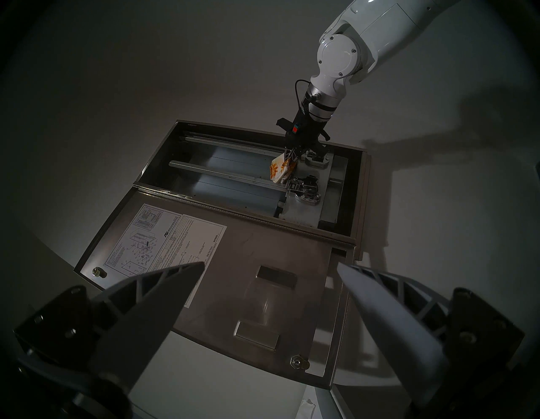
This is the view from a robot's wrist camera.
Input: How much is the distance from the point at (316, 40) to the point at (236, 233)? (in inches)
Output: about 26 in
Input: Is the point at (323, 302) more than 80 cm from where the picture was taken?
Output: no
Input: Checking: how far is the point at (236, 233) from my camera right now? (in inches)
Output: about 20 in
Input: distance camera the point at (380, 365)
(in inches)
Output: about 15 in
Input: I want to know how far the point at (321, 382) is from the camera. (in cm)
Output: about 33 cm
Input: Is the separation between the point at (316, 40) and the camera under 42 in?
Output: yes
